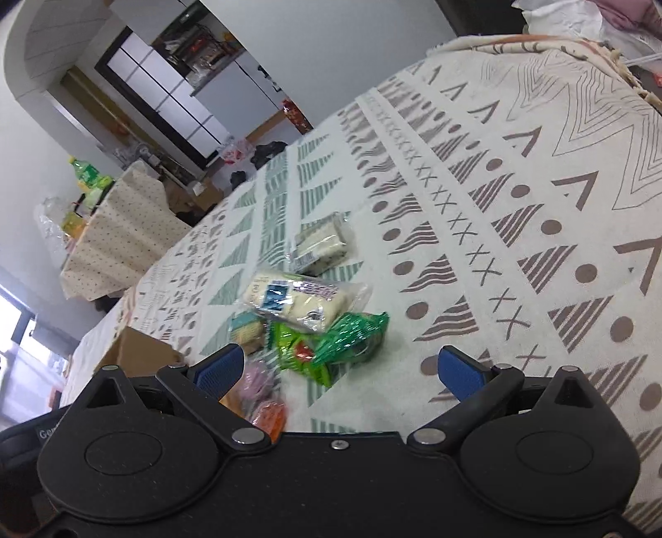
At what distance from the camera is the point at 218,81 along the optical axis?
6.787 feet

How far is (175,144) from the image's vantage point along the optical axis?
2821 mm

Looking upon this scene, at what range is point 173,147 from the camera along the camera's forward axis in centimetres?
282.7

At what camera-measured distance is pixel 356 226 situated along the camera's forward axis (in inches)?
12.48

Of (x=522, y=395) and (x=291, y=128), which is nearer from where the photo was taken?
(x=522, y=395)

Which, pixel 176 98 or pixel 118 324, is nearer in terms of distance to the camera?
pixel 118 324

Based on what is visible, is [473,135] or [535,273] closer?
[535,273]

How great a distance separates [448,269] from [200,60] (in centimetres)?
306.6

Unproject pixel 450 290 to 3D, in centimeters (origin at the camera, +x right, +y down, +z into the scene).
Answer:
(7.9, 1.3, 21.1)

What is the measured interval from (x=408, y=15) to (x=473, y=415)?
5.237ft

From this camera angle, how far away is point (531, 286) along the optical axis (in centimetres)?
17.1

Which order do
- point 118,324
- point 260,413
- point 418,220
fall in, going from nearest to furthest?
point 260,413 → point 418,220 → point 118,324

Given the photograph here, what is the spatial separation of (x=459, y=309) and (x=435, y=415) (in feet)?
0.24

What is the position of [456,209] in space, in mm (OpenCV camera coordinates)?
(101, -55, 250)

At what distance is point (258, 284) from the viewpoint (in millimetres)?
297

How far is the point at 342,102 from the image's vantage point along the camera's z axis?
1.39 m

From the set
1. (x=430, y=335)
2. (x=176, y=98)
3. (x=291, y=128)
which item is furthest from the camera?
(x=176, y=98)

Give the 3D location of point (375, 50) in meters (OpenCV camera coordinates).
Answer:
(0.168, -1.052, 1.185)

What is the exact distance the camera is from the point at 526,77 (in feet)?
0.80

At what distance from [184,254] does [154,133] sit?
2.95 metres

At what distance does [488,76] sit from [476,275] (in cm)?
28.6

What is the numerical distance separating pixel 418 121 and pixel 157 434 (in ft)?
1.34

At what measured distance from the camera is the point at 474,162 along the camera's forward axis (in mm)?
261
